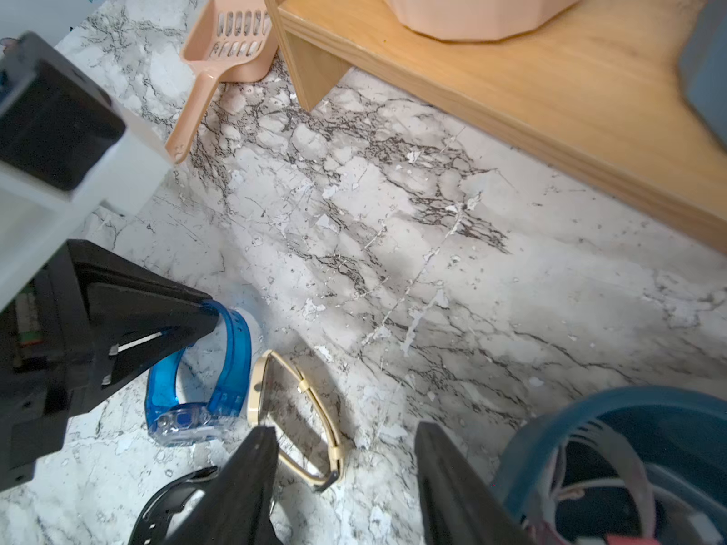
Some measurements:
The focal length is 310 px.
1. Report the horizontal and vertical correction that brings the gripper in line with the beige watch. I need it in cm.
0.9 centimeters to the left / 7.8 centimeters down
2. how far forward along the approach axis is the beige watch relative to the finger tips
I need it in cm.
about 3.5 centimeters
